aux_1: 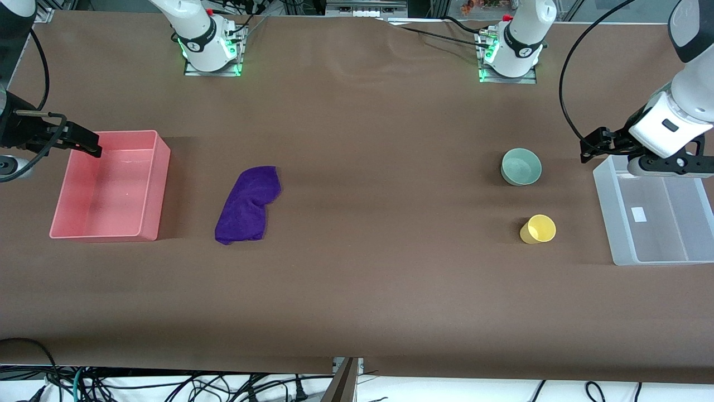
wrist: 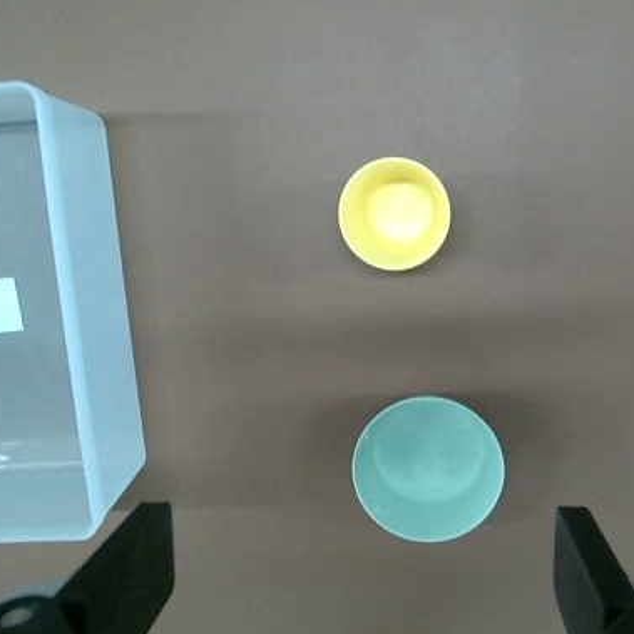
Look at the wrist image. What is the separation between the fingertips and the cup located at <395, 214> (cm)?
36.6

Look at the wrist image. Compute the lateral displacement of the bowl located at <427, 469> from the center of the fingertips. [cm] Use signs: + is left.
-2.6

